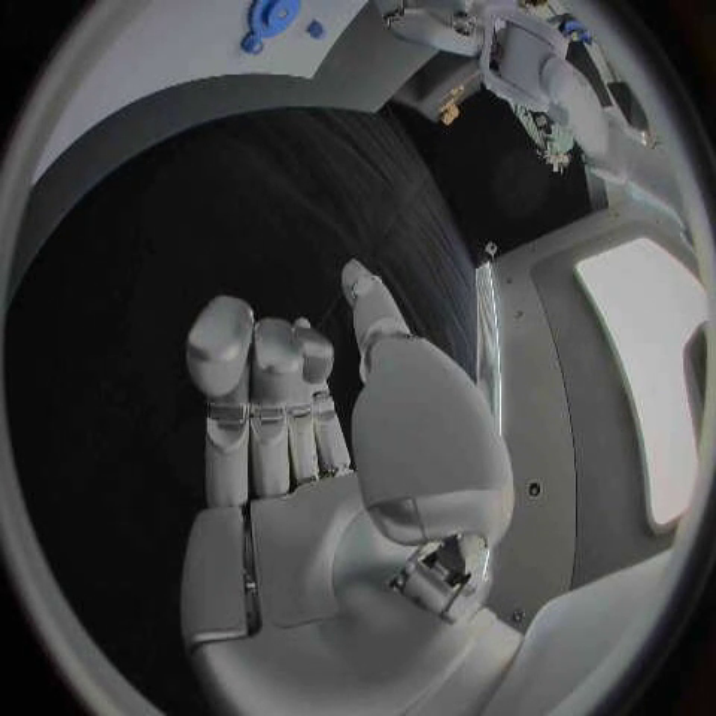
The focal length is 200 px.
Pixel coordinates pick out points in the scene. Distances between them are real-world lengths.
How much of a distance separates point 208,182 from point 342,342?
651 mm

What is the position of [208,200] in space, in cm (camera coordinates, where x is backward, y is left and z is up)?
(-45.3, 44.6, 39.0)

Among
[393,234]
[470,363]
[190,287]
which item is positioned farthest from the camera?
[470,363]

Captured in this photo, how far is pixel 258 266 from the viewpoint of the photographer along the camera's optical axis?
0.559 m

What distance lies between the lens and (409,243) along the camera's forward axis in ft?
3.992

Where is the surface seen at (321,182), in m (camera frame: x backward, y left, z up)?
(-0.780, 0.141, 0.641)

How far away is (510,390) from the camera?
55.75 inches

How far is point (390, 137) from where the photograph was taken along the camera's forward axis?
4.552 feet

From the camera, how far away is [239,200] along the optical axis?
52.6 centimetres

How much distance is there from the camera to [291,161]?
2.236ft

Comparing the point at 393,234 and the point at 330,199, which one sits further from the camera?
the point at 393,234

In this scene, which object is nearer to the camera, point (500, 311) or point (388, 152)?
point (388, 152)

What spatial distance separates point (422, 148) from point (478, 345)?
198.8cm

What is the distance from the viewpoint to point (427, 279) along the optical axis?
130.1cm

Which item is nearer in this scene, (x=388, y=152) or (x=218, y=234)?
(x=218, y=234)

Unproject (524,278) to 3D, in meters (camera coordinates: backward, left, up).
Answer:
(-1.713, -1.939, 0.723)

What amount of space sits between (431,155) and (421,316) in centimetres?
197.6

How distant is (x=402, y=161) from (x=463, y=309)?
1246 millimetres

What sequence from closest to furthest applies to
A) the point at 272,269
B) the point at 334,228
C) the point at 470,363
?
the point at 272,269 → the point at 334,228 → the point at 470,363

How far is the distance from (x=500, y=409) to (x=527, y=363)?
41.6 cm

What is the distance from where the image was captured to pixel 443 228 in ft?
5.916

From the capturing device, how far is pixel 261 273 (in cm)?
56.3

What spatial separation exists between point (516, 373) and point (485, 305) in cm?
93.1
